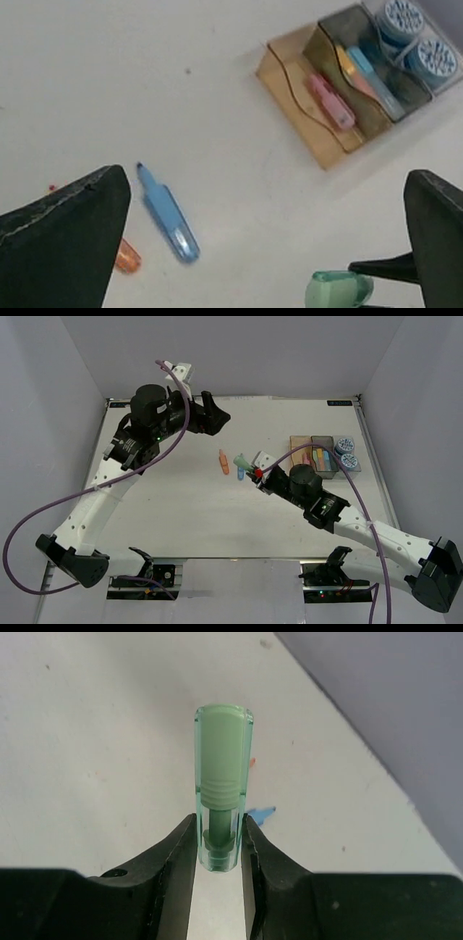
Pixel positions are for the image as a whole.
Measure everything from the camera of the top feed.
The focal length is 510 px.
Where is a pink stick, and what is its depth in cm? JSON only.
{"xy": [329, 102], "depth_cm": 63.9}
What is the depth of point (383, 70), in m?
0.686
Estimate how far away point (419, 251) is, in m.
0.135
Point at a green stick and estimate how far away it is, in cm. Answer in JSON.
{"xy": [338, 295], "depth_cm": 28.1}
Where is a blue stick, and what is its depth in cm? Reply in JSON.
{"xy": [166, 212], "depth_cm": 51.7}
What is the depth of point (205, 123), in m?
0.591
